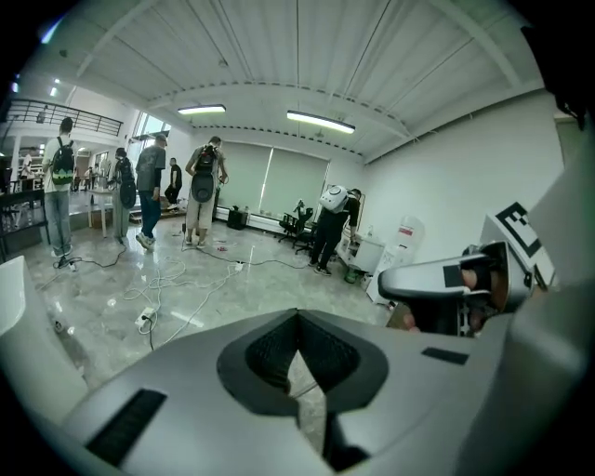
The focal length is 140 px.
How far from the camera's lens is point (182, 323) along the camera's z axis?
2.743ft

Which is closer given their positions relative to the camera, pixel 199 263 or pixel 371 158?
pixel 199 263

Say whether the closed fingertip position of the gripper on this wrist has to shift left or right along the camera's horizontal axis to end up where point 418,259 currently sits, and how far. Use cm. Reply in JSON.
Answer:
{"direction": "right", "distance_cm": 163.3}

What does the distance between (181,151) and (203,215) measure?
13.579 feet

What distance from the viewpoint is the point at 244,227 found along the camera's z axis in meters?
4.326

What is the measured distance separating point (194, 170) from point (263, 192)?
257.2cm

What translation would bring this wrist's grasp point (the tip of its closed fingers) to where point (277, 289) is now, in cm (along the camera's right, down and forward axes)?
(-23.2, 56.5, 155.8)

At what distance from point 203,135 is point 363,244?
19.160ft

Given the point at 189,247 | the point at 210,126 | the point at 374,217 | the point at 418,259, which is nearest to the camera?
the point at 418,259

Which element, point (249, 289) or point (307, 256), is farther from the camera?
point (307, 256)

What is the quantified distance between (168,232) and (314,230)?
10.429 feet

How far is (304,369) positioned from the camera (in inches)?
30.51

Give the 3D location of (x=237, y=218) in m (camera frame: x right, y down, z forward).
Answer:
(-1.690, -0.628, 3.885)

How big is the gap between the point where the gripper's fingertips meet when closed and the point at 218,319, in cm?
128.0

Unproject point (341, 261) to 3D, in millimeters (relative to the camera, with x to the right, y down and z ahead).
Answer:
(1123, 543, 3317)

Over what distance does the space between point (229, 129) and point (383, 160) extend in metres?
4.626

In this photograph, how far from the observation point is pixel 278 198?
429.6 cm

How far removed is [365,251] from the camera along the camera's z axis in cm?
234.7

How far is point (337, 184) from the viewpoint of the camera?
153.05 inches

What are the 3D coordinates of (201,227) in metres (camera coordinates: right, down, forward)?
(-1.611, -0.210, 2.134)

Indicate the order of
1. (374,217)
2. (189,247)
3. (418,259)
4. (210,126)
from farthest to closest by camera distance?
(210,126) → (374,217) → (189,247) → (418,259)

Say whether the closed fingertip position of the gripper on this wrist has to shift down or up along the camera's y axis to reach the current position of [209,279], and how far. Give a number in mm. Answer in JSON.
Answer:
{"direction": "down", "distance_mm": 420}

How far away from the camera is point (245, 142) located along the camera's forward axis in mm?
3733

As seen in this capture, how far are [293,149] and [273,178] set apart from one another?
107.8 cm

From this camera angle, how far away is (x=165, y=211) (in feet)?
11.061

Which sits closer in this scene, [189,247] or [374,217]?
[189,247]

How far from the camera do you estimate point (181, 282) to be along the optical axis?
49.69 inches
